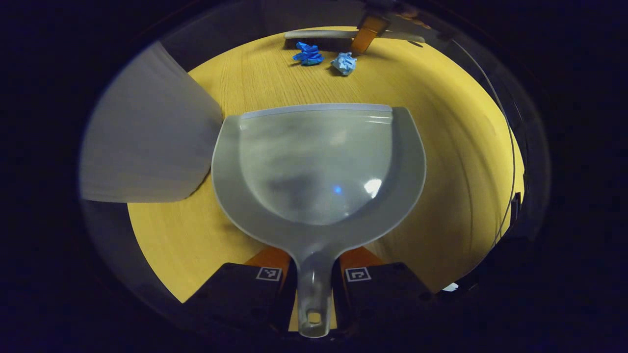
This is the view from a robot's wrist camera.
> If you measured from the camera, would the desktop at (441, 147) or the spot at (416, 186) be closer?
The spot at (416, 186).
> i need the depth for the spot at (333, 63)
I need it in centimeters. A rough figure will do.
16 cm.
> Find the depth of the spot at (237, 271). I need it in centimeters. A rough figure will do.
7 cm.
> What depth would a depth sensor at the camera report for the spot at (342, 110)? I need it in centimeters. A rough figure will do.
15 cm.
